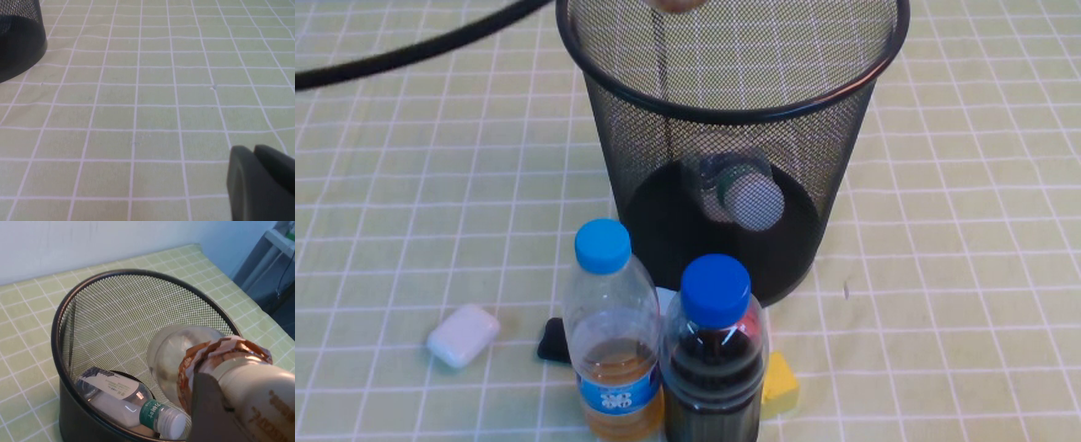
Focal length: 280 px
If I'm looking through this camera, how far away is the bare checked counter located at (x=151, y=119)? A rough figure will do.

37 centimeters.

From the camera's point of view, which is nearer: pixel (x=219, y=156) or pixel (x=281, y=88)?

Pixel (x=219, y=156).

Please verify whether the lens is less than 10 centimeters from pixel (x=101, y=154). Yes or no?

No.

does pixel (x=110, y=117) exceed 60 centimeters in distance from the camera
Yes or no?

No.

For my depth test, please say which of pixel (x=54, y=35) and pixel (x=287, y=168) is the farther object.

Pixel (x=54, y=35).

what is distance of pixel (x=288, y=95) to the camera
A rough figure will do.

41 centimeters.

